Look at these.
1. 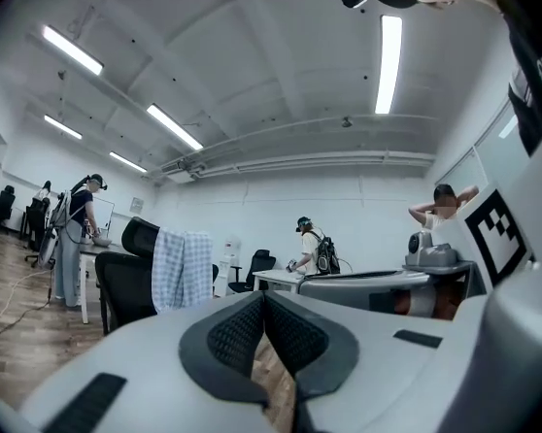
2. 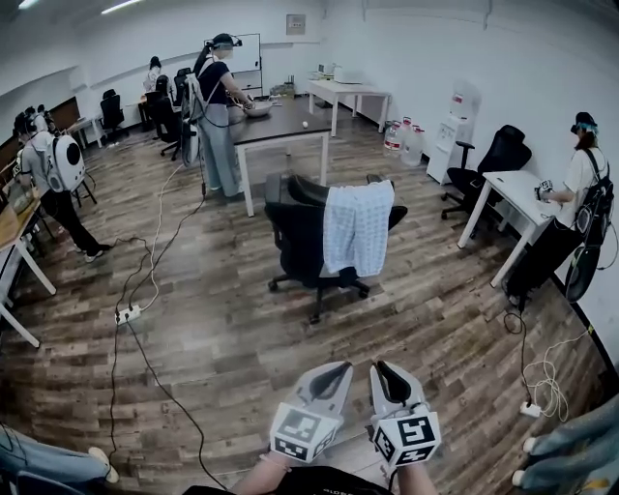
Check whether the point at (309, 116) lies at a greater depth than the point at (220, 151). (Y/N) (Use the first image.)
N.
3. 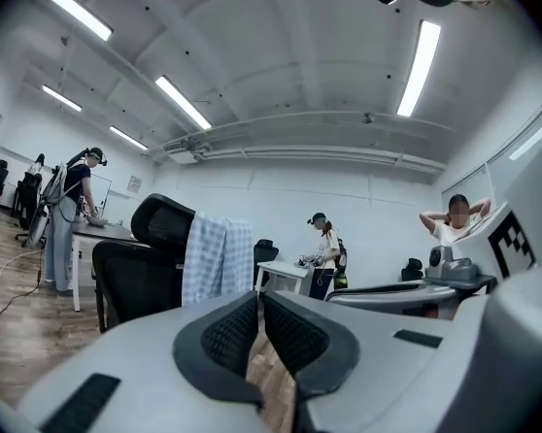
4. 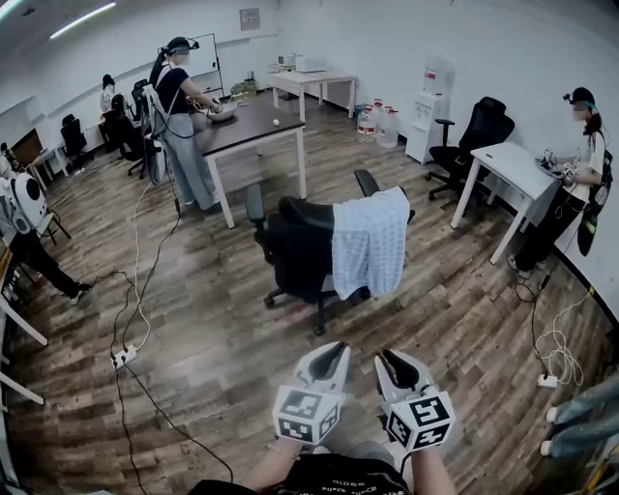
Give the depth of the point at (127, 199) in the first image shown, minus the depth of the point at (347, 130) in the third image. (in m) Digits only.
0.88
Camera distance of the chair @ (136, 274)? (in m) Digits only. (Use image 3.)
0.29
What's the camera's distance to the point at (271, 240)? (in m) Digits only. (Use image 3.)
2.73
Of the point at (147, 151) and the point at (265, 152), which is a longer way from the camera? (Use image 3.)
point at (147, 151)
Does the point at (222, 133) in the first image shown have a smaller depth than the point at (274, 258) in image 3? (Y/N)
N.
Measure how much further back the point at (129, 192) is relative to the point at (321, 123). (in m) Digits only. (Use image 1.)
0.99
